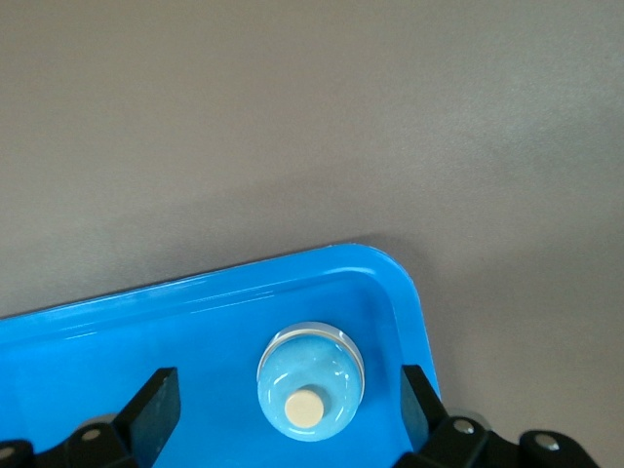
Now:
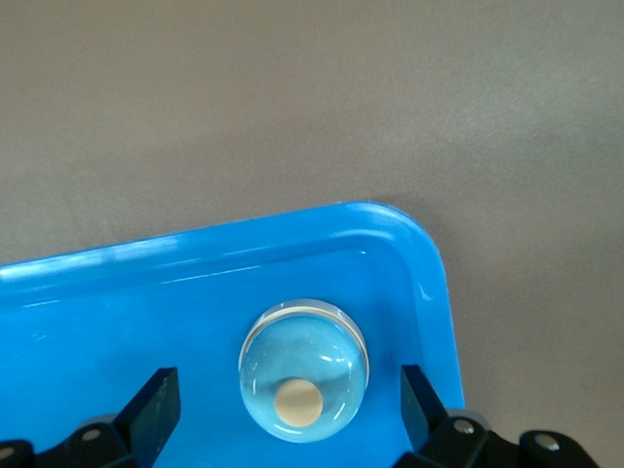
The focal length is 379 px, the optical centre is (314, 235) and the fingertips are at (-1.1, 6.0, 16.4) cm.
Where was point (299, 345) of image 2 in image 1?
[304, 361]
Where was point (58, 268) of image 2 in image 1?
[100, 307]
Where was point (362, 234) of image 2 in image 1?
[350, 270]
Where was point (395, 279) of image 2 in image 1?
[381, 304]
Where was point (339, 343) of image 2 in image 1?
[337, 359]
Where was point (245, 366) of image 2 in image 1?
[261, 378]
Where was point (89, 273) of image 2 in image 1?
[128, 310]
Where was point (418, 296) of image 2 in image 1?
[398, 319]
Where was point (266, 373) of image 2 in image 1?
[278, 385]
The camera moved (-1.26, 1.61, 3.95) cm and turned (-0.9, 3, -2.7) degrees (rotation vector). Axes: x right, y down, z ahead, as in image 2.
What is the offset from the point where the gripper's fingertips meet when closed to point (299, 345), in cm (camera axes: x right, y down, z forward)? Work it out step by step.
Match in image 1: (304, 361)
Lens distortion: small
Corrected for the turn = (304, 361) rotated by (0.9, -3, 2.7) degrees = (278, 354)
Disparity in x = 278 - 299 = -21 px
Pixels from centre = 278 - 314 = -36 px
Depth = (focal length * move right - pixels from centre * move ahead) / disparity = (379 * (-1.26) - (-36) * 3.95) / (-21) = (-477.54 - (-142.2)) / (-21) = -335.34 / (-21) = 16.0 cm
Right of the camera = (x - centre x) * depth / focal length = (299 - 314) * 16.0 / 379 = -0.6 cm
Down from the camera = (y - centre y) * depth / focal length = (345 - 235) * 16.0 / 379 = 4.6 cm
Offset = (right, down, depth) - fingertips = (-0.6, 4.6, 16.0) - (-1.1, 6.0, 16.4) = (0.5, -1.4, -0.4) cm
Between the fingers? maybe
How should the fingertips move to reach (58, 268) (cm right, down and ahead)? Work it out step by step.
Match in image 1: (100, 307)
Lens distortion: small
Corrected for the turn = (100, 307) rotated by (0.9, -3, 2.7) degrees = (70, 292)
Disparity in y = 292 - 268 = 24 px
Pixels from centre = 292 - 235 = 57 px
Depth = (focal length * move down - pixels from centre * move ahead) / disparity = (379 * 1.61 - 57 * 3.95) / 24 = (610.19 - 225.15) / 24 = 385.04 / 24 = 16.0 cm
Right of the camera = (x - centre x) * depth / focal length = (58 - 314) * 16.0 / 379 = -10.8 cm
Down from the camera = (y - centre y) * depth / focal length = (268 - 235) * 16.0 / 379 = 1.4 cm
Offset = (right, down, depth) - fingertips = (-10.8, 1.4, 16.0) - (-1.1, 6.0, 16.4) = (-9.7, -4.6, -0.4) cm
Between the fingers? no
